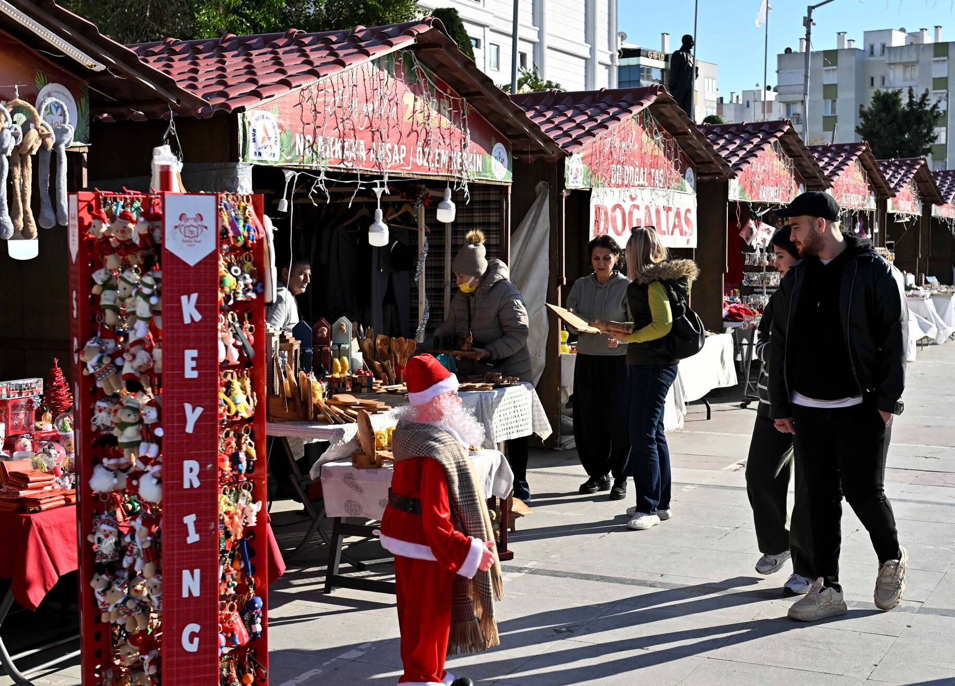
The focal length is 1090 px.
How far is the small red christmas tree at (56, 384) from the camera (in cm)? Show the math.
Opposite edges: (56, 359), (43, 409)
True span ≈ 27.6 cm
Span in pixels = √((56 - 43)² + (409 - 359)²) = 52 px
Depth = focal length × true span / span in pixels = 1090 × 27.6 / 52 = 578.5 cm
